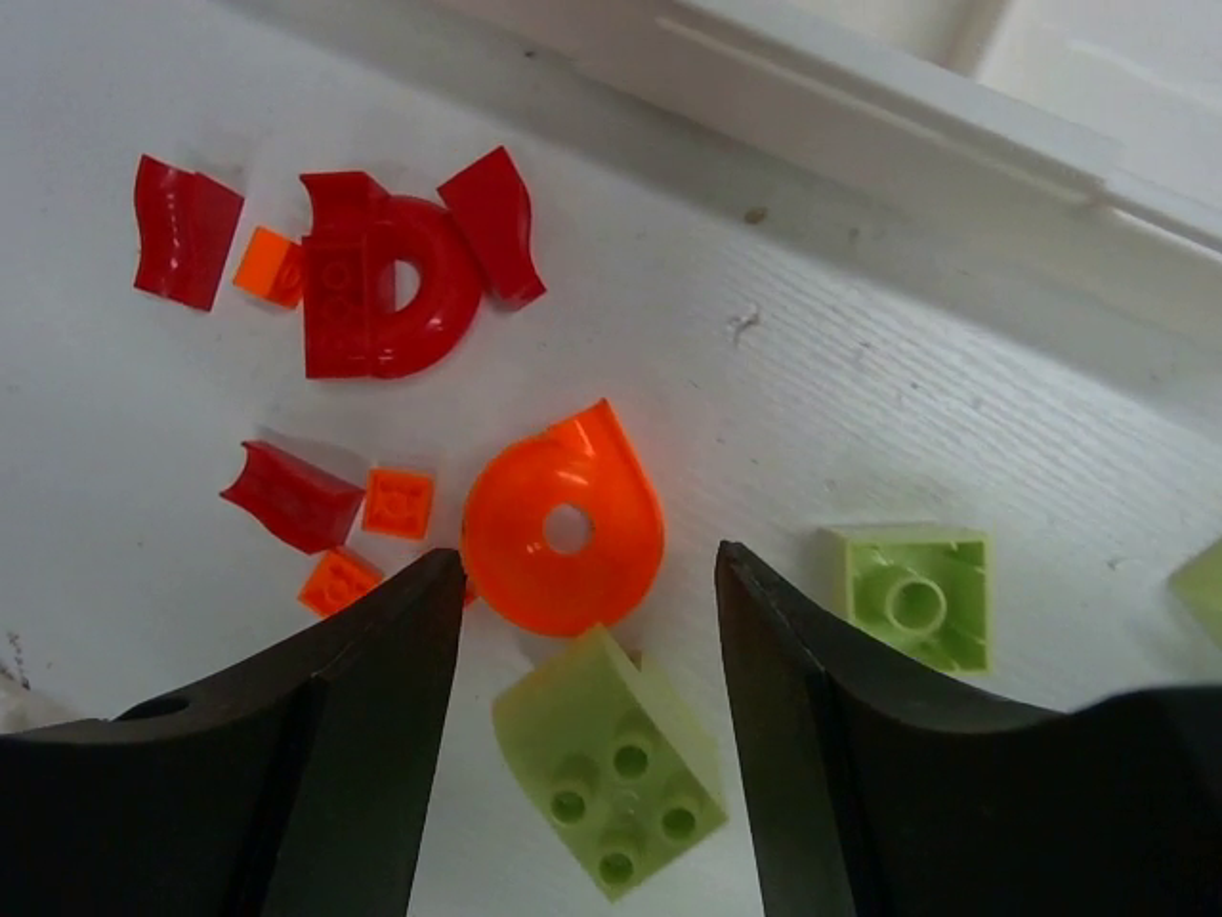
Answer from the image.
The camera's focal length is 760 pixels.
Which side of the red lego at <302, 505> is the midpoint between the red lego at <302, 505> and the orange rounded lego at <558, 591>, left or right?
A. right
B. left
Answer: A. right
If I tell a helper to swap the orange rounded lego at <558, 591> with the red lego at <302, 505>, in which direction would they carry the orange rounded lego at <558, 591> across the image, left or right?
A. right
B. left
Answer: B. left
